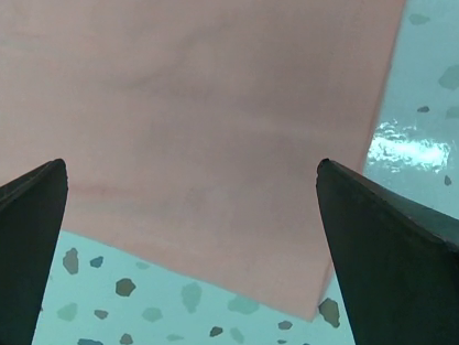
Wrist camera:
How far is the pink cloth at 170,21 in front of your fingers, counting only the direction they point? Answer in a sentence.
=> The forward distance from the fingertips along the gripper's pointing direction to the pink cloth at 170,21 is 9.9 cm.
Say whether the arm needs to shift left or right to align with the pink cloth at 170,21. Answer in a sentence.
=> To bring the tool in line with the pink cloth at 170,21, nudge it left.
